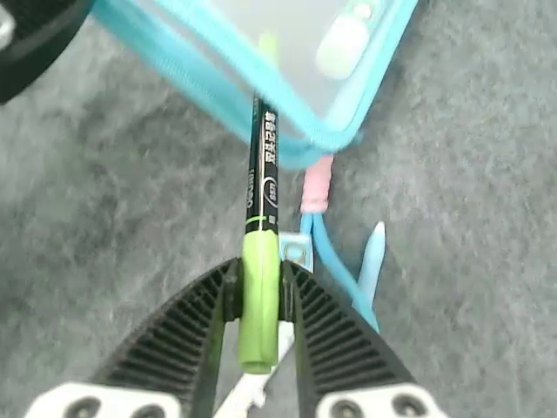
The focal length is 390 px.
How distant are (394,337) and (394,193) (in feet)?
0.279

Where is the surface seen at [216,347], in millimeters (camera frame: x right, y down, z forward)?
(-18, 35, 100)

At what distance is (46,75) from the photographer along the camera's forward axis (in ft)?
0.690

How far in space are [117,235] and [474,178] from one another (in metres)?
0.215

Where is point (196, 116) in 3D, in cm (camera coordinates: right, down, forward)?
(-5.1, -5.3, 22.2)

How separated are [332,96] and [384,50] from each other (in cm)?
3.8

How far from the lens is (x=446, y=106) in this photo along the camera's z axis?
0.250 metres

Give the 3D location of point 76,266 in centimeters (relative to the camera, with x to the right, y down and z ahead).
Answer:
(-11.0, 2.9, 20.5)

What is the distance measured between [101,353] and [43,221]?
0.075 m

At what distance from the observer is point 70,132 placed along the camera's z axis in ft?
0.689

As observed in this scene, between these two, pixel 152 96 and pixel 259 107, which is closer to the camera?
pixel 259 107

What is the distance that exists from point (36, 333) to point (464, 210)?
25.0cm

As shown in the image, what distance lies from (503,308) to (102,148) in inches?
10.00

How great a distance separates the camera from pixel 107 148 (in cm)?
21.2

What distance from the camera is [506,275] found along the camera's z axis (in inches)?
9.71

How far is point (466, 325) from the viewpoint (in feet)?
0.785

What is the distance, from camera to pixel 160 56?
17.0 centimetres

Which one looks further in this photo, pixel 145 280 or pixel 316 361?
pixel 145 280

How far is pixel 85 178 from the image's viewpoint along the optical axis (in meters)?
0.209

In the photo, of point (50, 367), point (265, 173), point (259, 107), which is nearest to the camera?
point (265, 173)

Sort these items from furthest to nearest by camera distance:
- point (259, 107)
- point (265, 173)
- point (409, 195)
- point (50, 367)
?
1. point (409, 195)
2. point (50, 367)
3. point (259, 107)
4. point (265, 173)

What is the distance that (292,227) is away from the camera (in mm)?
226

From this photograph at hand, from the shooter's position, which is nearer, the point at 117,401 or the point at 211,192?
the point at 117,401
